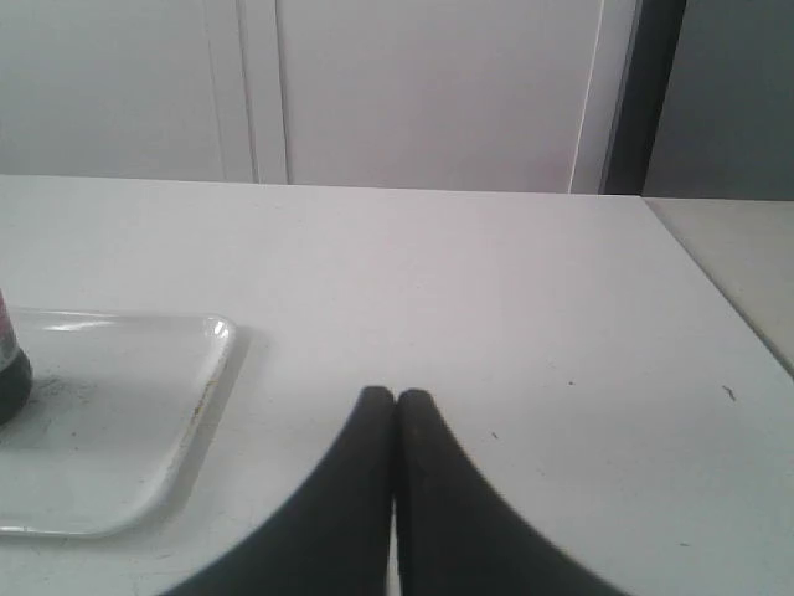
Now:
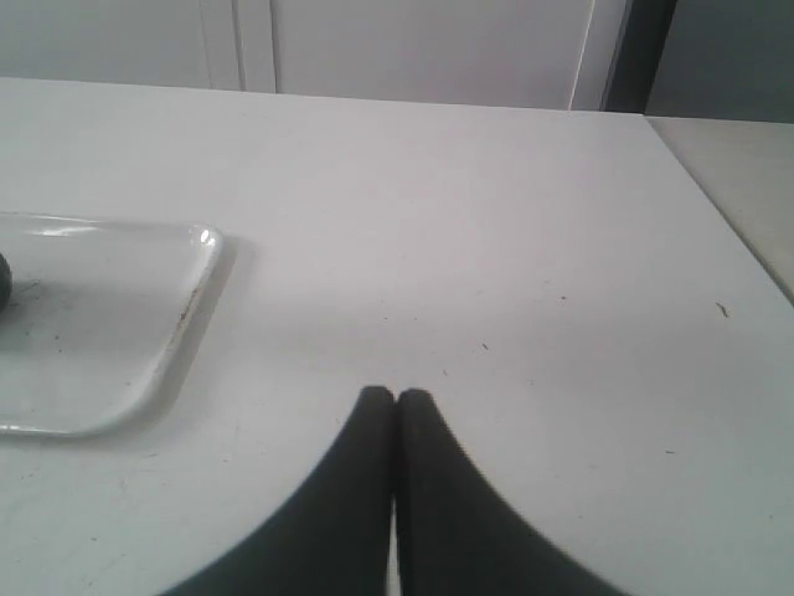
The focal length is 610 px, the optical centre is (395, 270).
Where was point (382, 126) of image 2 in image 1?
[389, 213]
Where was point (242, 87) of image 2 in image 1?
[255, 179]
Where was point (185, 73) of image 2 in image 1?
[201, 167]
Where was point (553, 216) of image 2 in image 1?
[557, 299]
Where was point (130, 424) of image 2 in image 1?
[144, 523]
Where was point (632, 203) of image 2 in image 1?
[633, 284]
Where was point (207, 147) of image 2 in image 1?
[222, 238]
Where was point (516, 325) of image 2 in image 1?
[525, 413]
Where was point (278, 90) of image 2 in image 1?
[290, 180]
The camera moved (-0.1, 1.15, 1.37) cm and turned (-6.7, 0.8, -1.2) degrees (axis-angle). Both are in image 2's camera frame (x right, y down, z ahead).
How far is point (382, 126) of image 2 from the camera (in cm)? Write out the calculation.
In image 1: (389, 213)
Lens distortion: small
Corrected for the turn = (389, 213) rotated by (6.7, -0.8, 1.2) degrees = (382, 140)
Shift in y = 140 − 126 = 14 px
Pixels from centre = 140 − 270 = -130 px
Depth = (focal length × move down − pixels from centre × move ahead) ÷ shift = (610 × 1.15 − (-130) × 1.37) ÷ 14 = (701.5 − (-178.1)) ÷ 14 = 879.6 ÷ 14 = 62.8 cm
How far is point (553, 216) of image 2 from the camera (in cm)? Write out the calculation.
In image 1: (557, 299)
Lens distortion: small
Corrected for the turn = (557, 299) rotated by (6.7, -0.8, 1.2) degrees = (548, 231)
Shift in y = 231 − 216 = 15 px
Pixels from centre = 231 − 270 = -39 px
Depth = (focal length × move down − pixels from centre × move ahead) ÷ shift = (610 × 1.15 − (-39) × 1.37) ÷ 15 = (701.5 − (-53.43)) ÷ 15 = 754.93 ÷ 15 = 50.3 cm
